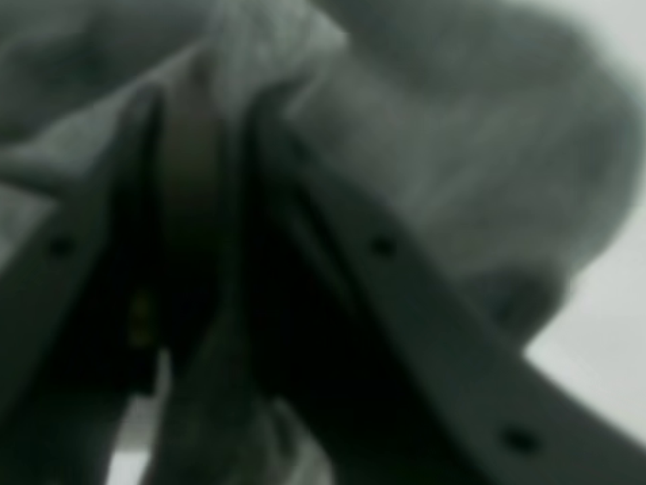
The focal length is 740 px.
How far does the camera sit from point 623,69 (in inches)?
8.54

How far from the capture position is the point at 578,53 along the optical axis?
21.6cm

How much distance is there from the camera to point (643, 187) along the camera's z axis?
21.2cm

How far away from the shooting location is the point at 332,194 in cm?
9.4

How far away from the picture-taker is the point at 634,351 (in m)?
0.212

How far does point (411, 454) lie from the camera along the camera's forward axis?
7.0cm

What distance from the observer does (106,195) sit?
3.51 inches

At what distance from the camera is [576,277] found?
206 mm
